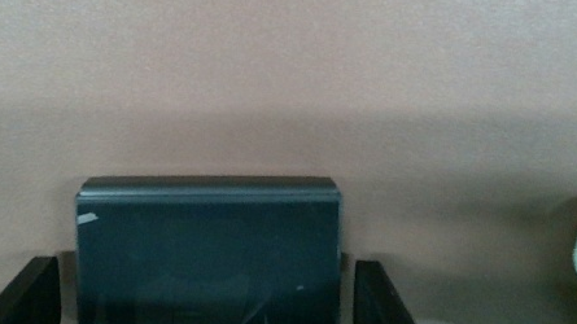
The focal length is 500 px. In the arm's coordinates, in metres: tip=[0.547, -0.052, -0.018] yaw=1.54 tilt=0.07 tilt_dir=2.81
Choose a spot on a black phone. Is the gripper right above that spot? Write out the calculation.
Black phone: pixel (205, 257)
Spot straight below the gripper: (211, 272)
Error right in the image: about 0.000 m
Error up in the image: about 0.016 m
Image right, in the arm's axes = (cos(yaw), sin(yaw)) = (cos(1.54), sin(1.54)) = (0.031, 1.000)
Image up, in the arm's axes = (-sin(yaw), cos(yaw)) = (-1.000, 0.031)
Move = error right * image right + error up * image up = 0.000 * (0.031, 1.000) + 0.016 * (-1.000, 0.031) = (-0.016, 0.000) m
New position = tip + move = (0.547, -0.052) + (-0.016, 0.000) = (0.531, -0.052) m
Length of the move = sqrt((-0.016)^2 + 0.000^2) = 0.016 m
Lined up (within 0.02 m)? 0.016 < 0.02, so yes
